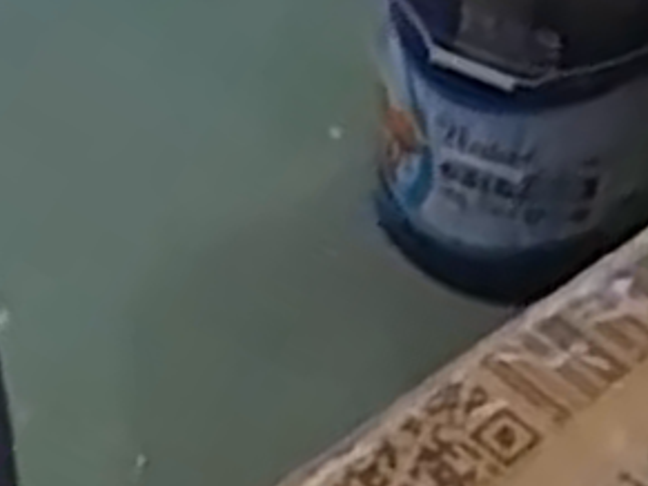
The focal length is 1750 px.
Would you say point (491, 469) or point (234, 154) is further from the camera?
point (234, 154)

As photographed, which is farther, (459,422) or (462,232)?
(462,232)

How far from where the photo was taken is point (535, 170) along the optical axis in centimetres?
133.7

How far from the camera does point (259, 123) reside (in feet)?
5.833

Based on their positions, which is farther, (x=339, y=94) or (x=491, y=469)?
(x=339, y=94)

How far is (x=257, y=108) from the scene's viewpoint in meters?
1.785

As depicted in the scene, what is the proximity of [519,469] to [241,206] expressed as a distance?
135.6 centimetres

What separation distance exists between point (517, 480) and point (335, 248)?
49.97 inches

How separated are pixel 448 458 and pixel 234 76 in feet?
4.572

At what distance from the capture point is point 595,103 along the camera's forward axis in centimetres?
126.4

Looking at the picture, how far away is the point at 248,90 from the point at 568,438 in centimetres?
138.0

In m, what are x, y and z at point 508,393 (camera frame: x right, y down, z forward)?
(0.048, 0.039, 0.455)

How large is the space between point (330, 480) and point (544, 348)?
7.1 cm

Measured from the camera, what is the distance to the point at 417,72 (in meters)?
1.351

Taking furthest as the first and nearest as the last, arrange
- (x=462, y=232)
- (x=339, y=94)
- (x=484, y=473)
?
(x=339, y=94) > (x=462, y=232) > (x=484, y=473)

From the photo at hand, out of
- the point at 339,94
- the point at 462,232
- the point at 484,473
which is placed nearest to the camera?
the point at 484,473

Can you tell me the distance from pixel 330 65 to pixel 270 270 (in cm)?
21.4

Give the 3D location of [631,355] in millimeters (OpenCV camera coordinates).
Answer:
(82, 30, 464)

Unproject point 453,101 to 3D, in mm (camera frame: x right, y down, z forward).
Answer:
(99, -108, 1336)

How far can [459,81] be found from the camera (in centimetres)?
132.3

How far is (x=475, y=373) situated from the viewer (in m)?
0.461

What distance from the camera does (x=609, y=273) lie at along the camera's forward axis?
484 mm

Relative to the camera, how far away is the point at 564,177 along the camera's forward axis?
133.3 cm
